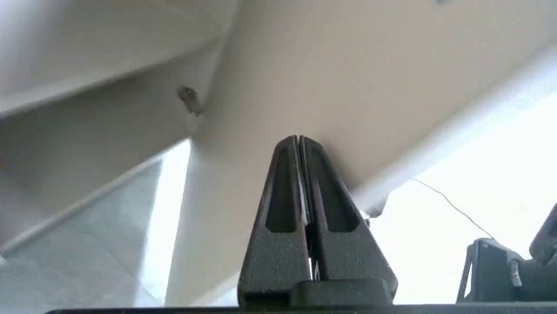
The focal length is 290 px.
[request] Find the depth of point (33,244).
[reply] Estimated at 53.7 cm.
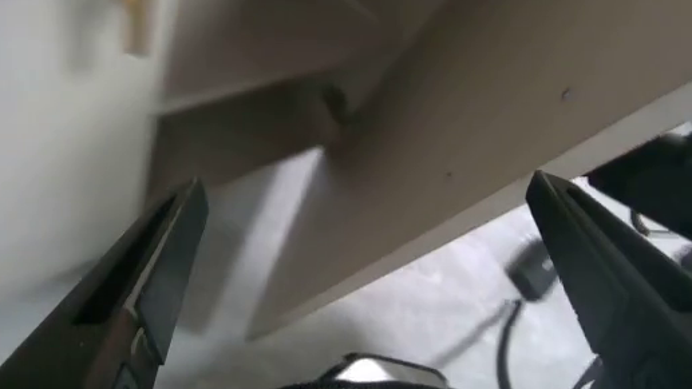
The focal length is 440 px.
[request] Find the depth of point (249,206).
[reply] Estimated at 86.5 cm.
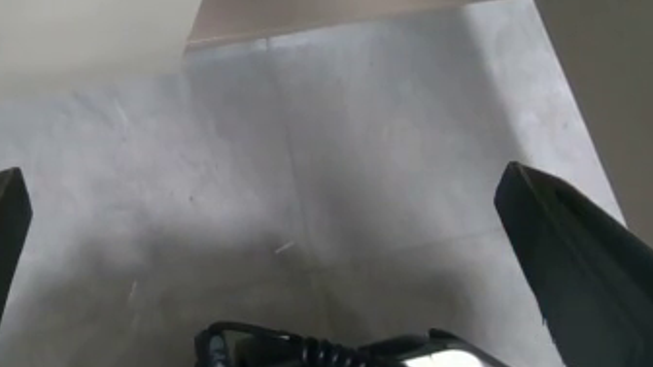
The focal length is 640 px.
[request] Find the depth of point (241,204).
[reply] Estimated at 68.5 cm.
